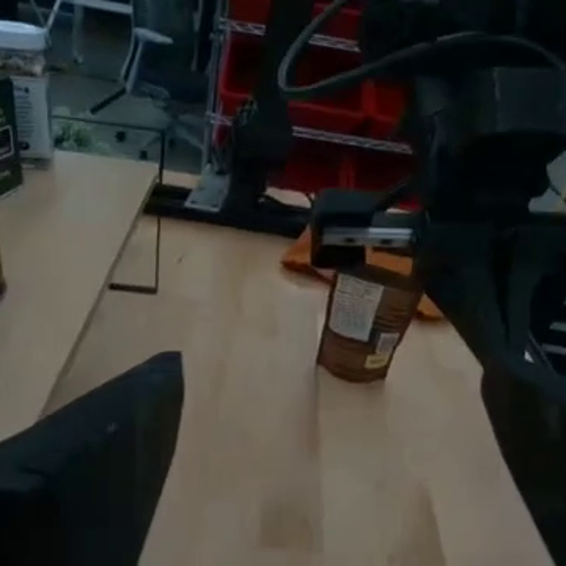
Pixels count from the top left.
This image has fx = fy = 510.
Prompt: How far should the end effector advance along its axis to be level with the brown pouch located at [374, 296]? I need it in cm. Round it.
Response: 32

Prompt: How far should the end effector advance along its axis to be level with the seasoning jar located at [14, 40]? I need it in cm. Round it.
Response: 32

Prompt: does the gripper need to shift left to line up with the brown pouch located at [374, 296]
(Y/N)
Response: N

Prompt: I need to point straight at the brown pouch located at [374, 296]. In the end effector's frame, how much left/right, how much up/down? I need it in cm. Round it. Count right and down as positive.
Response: [6, 10]

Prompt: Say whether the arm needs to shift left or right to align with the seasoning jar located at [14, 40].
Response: left

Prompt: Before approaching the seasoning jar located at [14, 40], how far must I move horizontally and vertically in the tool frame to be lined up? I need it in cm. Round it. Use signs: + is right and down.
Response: [-22, -10]

